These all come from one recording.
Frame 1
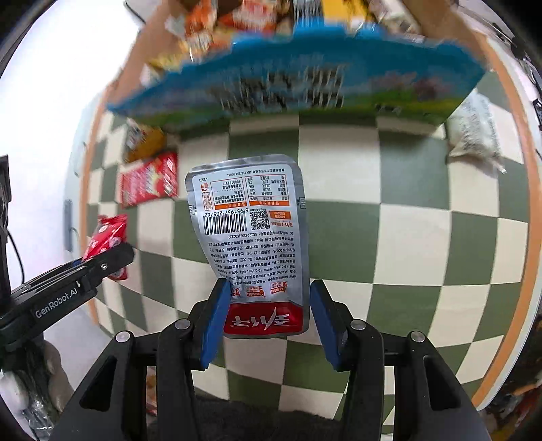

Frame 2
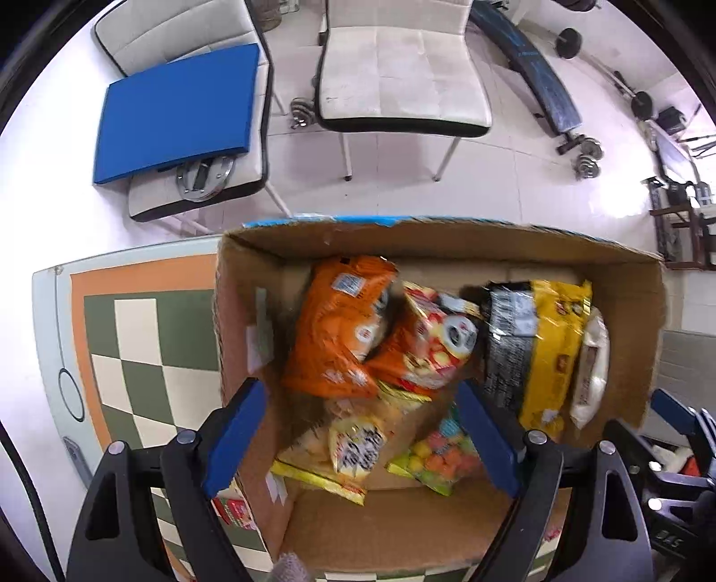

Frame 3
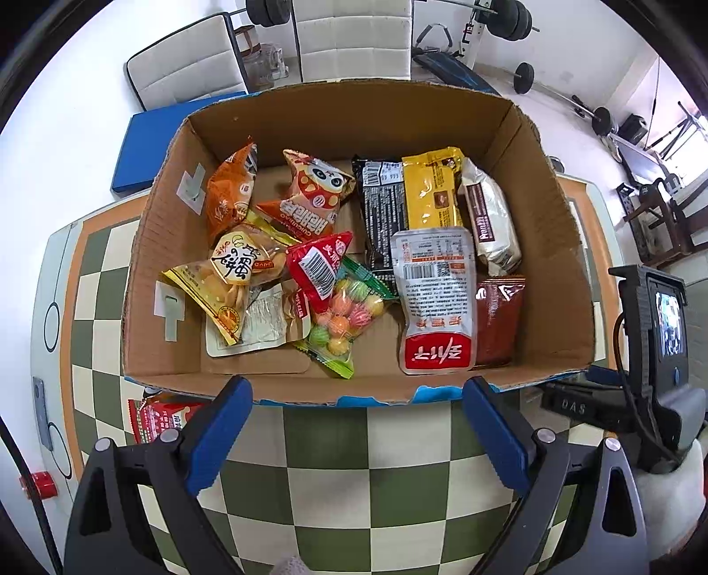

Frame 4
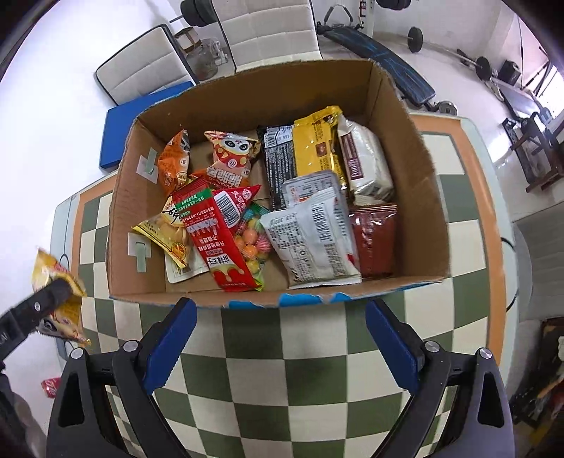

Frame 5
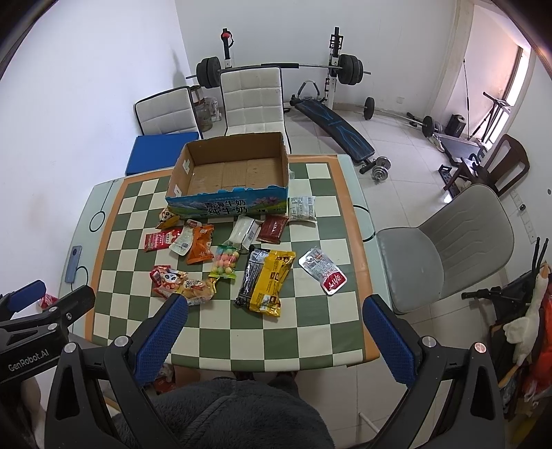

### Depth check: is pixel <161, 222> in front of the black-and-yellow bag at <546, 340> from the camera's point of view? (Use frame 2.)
no

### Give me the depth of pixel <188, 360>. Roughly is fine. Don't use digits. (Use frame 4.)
two hundred fifty-three millimetres

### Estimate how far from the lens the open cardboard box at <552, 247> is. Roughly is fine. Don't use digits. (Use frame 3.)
one hundred seventy-one millimetres

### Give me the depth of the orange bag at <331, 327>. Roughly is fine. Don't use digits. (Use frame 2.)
one hundred sixty-six millimetres

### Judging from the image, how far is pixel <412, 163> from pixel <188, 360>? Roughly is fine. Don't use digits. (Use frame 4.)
three hundred sixty-one millimetres

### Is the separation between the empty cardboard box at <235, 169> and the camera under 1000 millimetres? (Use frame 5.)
yes

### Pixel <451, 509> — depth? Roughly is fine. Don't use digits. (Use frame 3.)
one hundred ninety-eight millimetres

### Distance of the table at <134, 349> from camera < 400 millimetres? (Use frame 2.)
yes

